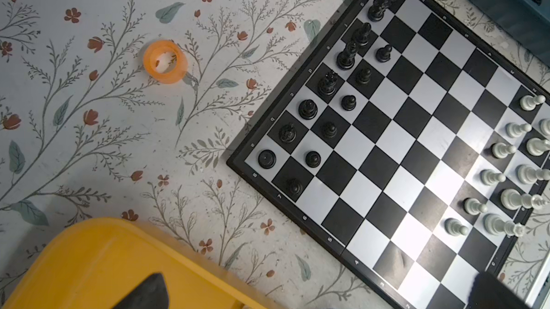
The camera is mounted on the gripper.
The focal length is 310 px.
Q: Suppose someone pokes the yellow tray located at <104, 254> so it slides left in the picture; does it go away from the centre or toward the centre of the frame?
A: Away from the centre.
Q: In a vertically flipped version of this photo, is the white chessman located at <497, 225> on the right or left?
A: Right.
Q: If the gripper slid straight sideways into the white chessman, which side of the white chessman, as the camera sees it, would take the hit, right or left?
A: Left.
